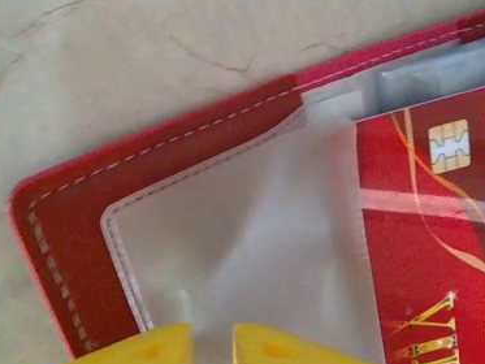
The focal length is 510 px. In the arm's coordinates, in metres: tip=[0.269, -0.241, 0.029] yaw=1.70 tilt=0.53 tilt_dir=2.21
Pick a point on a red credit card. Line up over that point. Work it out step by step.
Red credit card: pixel (464, 233)
Going straight down, the gripper lands at: (196, 331)
Offset right in the picture ≈ 0.062 m
Offset up in the picture ≈ 0.013 m
Picture right, in the arm's axes = (cos(yaw), sin(yaw)) = (cos(1.70), sin(1.70)) = (-0.129, 0.992)
Picture up, in the arm's axes = (-sin(yaw), cos(yaw)) = (-0.992, -0.129)
Move = offset right * picture right + offset up * picture up = 0.062 * (-0.129, 0.992) + 0.013 * (-0.992, -0.129) = (-0.021, 0.060) m
Goal = tip + move = (0.269, -0.241) + (-0.021, 0.060) = (0.248, -0.181) m
Distance to move = sqrt((-0.021)^2 + 0.060^2) = 0.064 m
Lined up before the move (within 0.02 m)? 0.064 >= 0.02, so no
